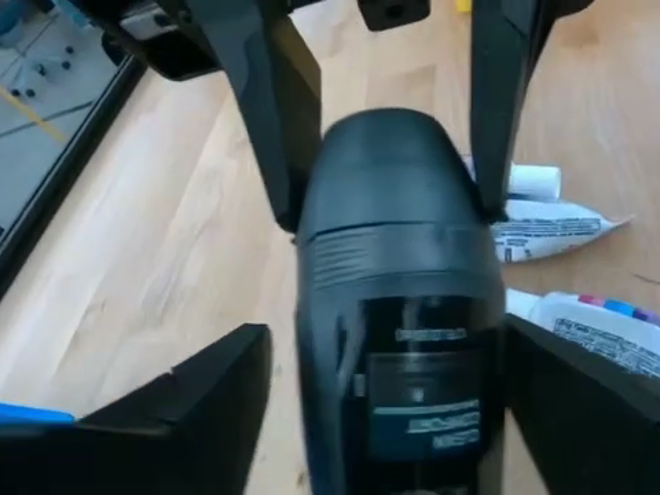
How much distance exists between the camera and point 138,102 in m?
0.49

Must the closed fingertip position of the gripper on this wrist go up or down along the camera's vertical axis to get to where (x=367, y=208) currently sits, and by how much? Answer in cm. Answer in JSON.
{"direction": "up", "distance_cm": 2.8}

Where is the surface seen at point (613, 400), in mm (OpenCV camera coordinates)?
(42, 23, 64)

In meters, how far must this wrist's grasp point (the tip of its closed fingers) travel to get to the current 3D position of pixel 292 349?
0.11

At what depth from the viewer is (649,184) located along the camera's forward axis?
0.602ft

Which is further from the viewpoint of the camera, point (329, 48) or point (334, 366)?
point (329, 48)

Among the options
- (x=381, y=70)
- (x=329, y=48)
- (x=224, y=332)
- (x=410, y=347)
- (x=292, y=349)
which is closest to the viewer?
(x=410, y=347)

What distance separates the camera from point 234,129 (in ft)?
1.20

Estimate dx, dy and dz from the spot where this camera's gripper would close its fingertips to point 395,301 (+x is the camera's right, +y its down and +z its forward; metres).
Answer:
(-0.001, -0.011, -0.028)

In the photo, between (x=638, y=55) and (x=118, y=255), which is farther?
(x=118, y=255)

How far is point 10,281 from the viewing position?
0.37m

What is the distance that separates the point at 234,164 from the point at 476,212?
26.7cm

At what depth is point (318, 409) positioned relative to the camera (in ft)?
0.29

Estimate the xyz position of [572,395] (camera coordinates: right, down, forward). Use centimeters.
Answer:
(4.1, 2.5, 7.4)

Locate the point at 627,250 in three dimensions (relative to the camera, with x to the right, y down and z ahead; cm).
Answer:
(11.7, 0.1, 17.1)

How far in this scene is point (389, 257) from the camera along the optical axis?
0.08m

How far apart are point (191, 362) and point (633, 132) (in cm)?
21.9

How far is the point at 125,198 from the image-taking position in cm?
37.5

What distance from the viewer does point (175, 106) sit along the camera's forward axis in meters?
0.44

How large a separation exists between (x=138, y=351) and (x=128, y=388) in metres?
0.02

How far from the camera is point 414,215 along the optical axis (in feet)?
0.28

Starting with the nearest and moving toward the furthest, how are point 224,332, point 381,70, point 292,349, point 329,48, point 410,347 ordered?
point 410,347
point 292,349
point 224,332
point 381,70
point 329,48

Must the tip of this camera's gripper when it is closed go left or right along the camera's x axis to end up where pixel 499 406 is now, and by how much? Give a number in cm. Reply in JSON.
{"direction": "right", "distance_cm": 2.2}

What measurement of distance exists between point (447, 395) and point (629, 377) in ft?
0.10

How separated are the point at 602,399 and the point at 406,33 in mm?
330

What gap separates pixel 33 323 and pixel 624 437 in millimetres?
366
